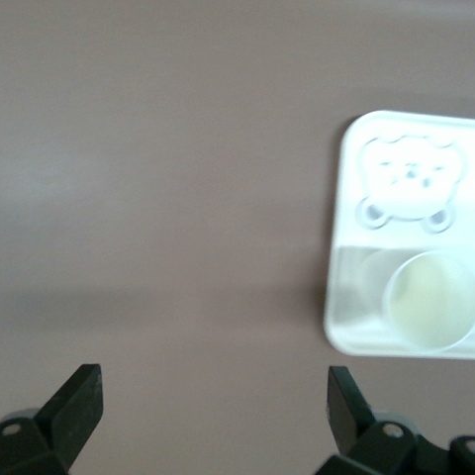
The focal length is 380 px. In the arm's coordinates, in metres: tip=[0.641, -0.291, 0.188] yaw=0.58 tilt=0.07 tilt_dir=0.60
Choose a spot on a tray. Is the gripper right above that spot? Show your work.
Tray: pixel (427, 182)
Going straight down, the gripper lands at: (214, 292)
Offset right in the picture: about 0.198 m
Offset up in the picture: about 0.096 m
Picture right, in the arm's axes = (cos(yaw), sin(yaw)) = (cos(0.58), sin(0.58)) = (0.836, 0.548)
Picture up, in the arm's axes = (-sin(yaw), cos(yaw)) = (-0.548, 0.836)
Move = offset right * picture right + offset up * picture up = 0.198 * (0.836, 0.548) + 0.096 * (-0.548, 0.836) = (0.113, 0.189) m
New position = tip + move = (0.641, -0.291) + (0.113, 0.189) = (0.754, -0.102) m
Distance to move = sqrt(0.113^2 + 0.189^2) = 0.220 m
Lined up (within 0.02 m)? 0.220 >= 0.02, so no
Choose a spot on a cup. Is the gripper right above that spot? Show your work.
Cup: pixel (427, 292)
Going straight down, the gripper lands at: (214, 292)
Offset right in the picture: about 0.198 m
Offset up in the picture: about -0.006 m
Picture right, in the arm's axes = (cos(yaw), sin(yaw)) = (cos(0.58), sin(0.58)) = (0.836, 0.548)
Picture up, in the arm's axes = (-sin(yaw), cos(yaw)) = (-0.548, 0.836)
Move = offset right * picture right + offset up * picture up = 0.198 * (0.836, 0.548) + (-0.006) * (-0.548, 0.836) = (0.169, 0.103) m
New position = tip + move = (0.641, -0.291) + (0.169, 0.103) = (0.810, -0.188) m
Distance to move = sqrt(0.169^2 + 0.103^2) = 0.198 m
Lined up (within 0.02 m)? 0.198 >= 0.02, so no
